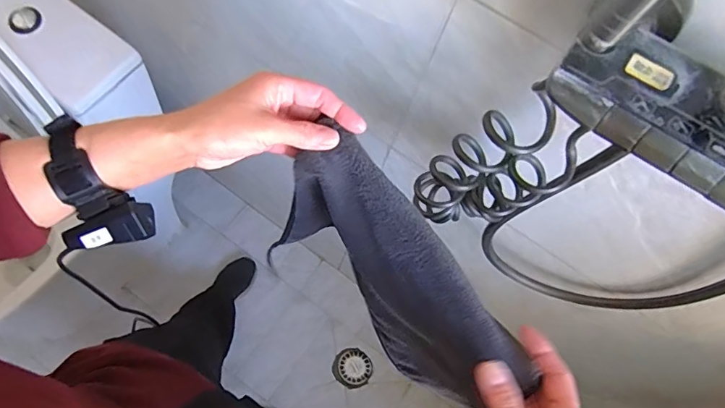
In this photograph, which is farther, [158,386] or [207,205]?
[207,205]

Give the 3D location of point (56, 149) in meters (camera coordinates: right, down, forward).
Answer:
(-0.225, -0.040, 0.332)

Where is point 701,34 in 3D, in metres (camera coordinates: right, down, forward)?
(0.235, -0.119, 0.384)

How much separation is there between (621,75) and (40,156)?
0.405 meters

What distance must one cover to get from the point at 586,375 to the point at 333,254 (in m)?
0.701

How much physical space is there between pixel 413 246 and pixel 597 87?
0.174m

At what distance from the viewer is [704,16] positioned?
0.372 metres

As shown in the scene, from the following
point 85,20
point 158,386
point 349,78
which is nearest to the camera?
point 158,386

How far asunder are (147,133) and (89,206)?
3.06 inches

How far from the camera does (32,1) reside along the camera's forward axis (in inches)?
29.66

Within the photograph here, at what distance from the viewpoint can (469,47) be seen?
513mm

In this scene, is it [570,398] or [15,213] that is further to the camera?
[570,398]

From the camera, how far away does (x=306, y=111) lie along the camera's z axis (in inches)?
16.18

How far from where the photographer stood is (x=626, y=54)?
13.84 inches

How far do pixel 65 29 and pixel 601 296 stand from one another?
90.3 cm

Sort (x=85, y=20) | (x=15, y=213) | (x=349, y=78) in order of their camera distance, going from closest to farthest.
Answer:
(x=15, y=213)
(x=349, y=78)
(x=85, y=20)

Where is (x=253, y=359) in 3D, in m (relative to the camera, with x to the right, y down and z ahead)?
(-0.297, 0.418, 1.264)

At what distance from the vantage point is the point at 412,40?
54.6cm

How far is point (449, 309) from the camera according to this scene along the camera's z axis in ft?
1.374

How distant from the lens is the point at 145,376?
1.461 feet

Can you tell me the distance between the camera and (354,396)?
1.289 meters

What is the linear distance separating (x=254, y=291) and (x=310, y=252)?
0.197 m

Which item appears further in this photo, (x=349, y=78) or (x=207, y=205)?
(x=207, y=205)
